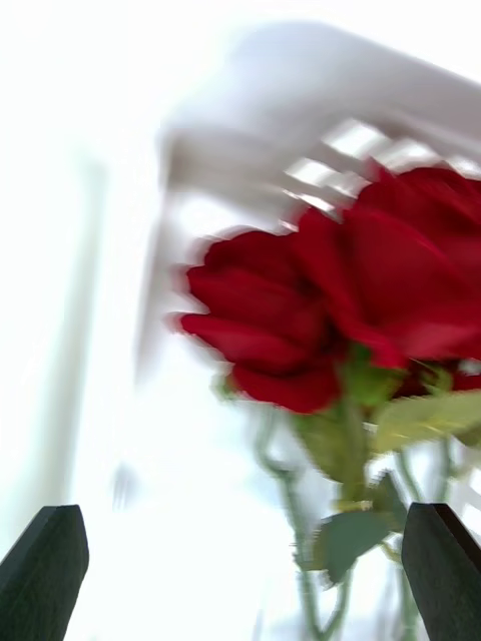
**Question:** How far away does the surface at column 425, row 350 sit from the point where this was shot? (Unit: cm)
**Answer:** 14.5cm.

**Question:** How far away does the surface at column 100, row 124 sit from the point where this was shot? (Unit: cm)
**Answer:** 19.4cm.

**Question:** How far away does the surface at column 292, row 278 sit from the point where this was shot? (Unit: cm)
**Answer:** 16.1cm.

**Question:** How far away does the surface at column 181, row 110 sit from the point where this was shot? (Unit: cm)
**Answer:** 20.3cm.

